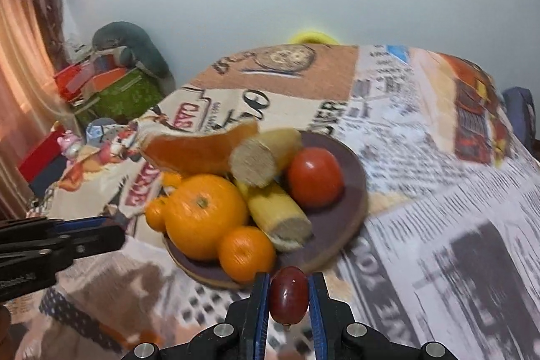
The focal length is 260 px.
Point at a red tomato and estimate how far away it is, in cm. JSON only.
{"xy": [315, 178], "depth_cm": 19.8}
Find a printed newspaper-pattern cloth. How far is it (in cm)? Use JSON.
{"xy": [482, 213], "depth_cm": 18.5}
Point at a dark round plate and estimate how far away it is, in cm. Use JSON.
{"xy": [352, 176], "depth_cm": 22.3}
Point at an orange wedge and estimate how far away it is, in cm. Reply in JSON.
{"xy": [202, 151], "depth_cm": 19.0}
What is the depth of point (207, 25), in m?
1.056
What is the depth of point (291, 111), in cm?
39.0
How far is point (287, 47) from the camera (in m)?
0.499
